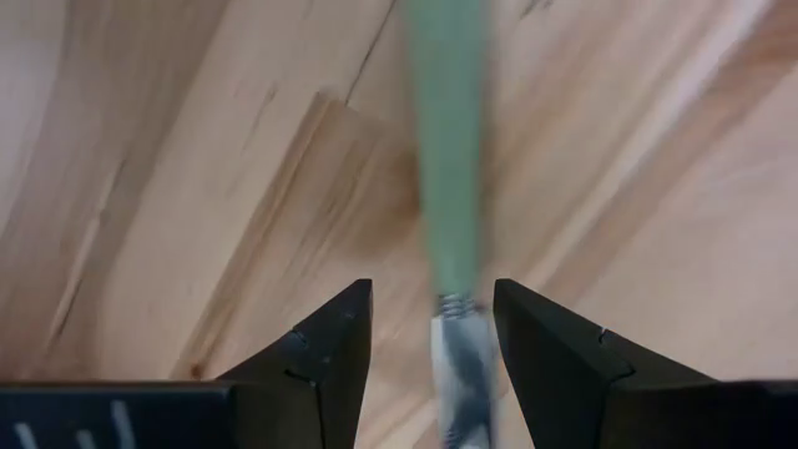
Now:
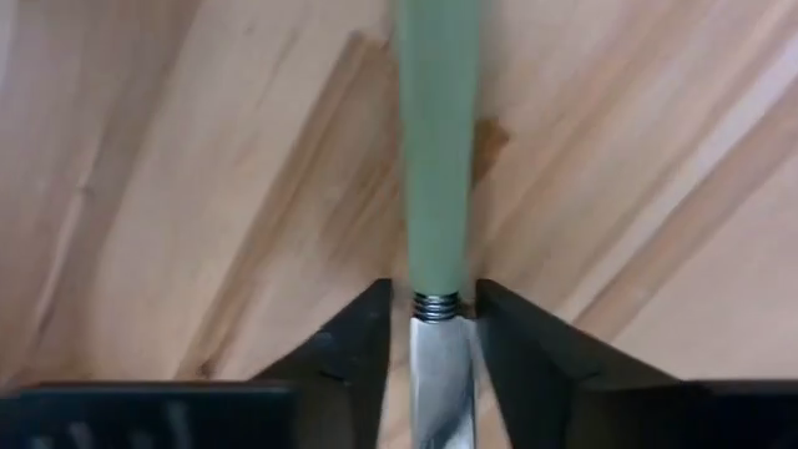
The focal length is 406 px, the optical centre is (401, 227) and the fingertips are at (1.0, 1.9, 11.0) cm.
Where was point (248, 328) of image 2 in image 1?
[234, 333]
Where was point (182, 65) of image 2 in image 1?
[183, 118]
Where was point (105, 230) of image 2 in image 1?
[115, 248]
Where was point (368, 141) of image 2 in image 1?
[332, 175]
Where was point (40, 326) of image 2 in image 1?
[56, 332]
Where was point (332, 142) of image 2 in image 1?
[303, 177]
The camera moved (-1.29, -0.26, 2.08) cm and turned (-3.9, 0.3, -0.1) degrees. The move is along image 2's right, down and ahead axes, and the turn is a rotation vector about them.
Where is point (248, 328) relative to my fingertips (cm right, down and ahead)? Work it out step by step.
Same point in image 1: (234, 333)
Lens distortion: small
Without the rotation = (234, 333) rotated by (3.9, -0.3, 0.1) degrees = (234, 304)
Parallax in y = 304 - 328 = -24 px
Pixels from centre = 304 - 227 = 77 px
Depth = (focal length * move down - pixels from centre * move ahead) / parallax = (406 * (-0.26) - 77 * 2.08) / (-24) = (-105.56 - 160.16) / (-24) = -265.72 / (-24) = 11.1 cm
Right of the camera = (x - centre x) * depth / focal length = (248 - 401) * 11.1 / 406 = -4.2 cm
Down from the camera = (y - centre y) * depth / focal length = (328 - 227) * 11.1 / 406 = 2.8 cm
Offset = (right, down, depth) - fingertips = (-4.2, 2.8, 11.1) - (1.0, 1.9, 11.0) = (-5.2, 0.9, 0.1) cm
If I closed now, would that point be between the fingertips? no
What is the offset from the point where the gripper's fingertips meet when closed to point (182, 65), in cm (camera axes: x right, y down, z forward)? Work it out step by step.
Same point in image 1: (183, 118)
Lens distortion: small
Without the rotation = (183, 118) rotated by (3.9, -0.3, 0.1) degrees = (176, 87)
Parallax in y = 87 - 65 = 22 px
Pixels from centre = 87 - 227 = -140 px
Depth = (focal length * move down - pixels from centre * move ahead) / parallax = (406 * (-0.26) - (-140) * 2.08) / 22 = (-105.56 - (-291.2)) / 22 = 185.64 / 22 = 8.4 cm
Right of the camera = (x - centre x) * depth / focal length = (182 - 401) * 8.4 / 406 = -4.5 cm
Down from the camera = (y - centre y) * depth / focal length = (65 - 227) * 8.4 / 406 = -3.4 cm
Offset = (right, down, depth) - fingertips = (-4.5, -3.4, 8.4) - (1.0, 1.9, 11.0) = (-5.5, -5.3, -2.6) cm
If I closed now, would that point be between the fingertips? no
